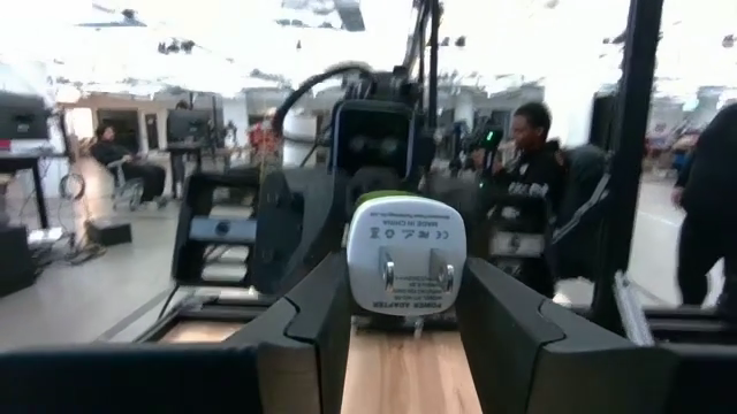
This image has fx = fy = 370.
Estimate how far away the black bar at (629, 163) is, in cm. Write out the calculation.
Real span ≈ 3.8 cm
Edge pixels: (613, 162), (640, 165)
Apparent span = √((640 − 613)² + (165 − 162)²) = 27 px
Distance from the camera = focal length × real span ÷ apparent span = 370 × 3.8 ÷ 27 = 52.1 cm
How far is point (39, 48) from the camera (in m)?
3.894
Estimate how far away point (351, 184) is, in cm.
19.7
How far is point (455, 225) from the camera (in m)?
0.100
